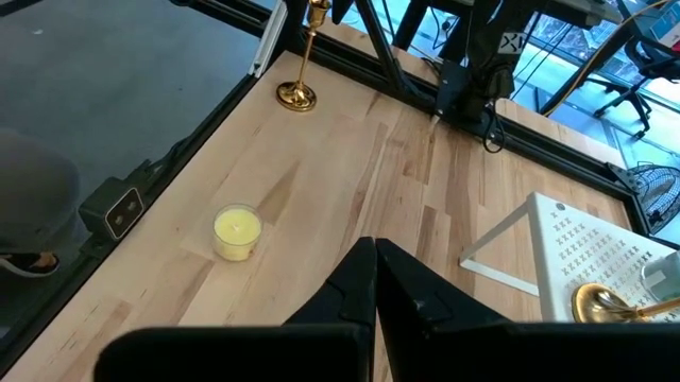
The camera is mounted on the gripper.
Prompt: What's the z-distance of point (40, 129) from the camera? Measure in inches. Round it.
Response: about 52 in

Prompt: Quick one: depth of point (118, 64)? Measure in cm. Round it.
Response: about 163 cm

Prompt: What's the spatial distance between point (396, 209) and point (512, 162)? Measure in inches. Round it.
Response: about 12 in

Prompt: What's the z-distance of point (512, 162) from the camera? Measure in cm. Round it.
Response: about 65 cm

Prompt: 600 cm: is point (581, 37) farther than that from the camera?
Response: no

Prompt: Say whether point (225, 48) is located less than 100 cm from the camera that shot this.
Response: no

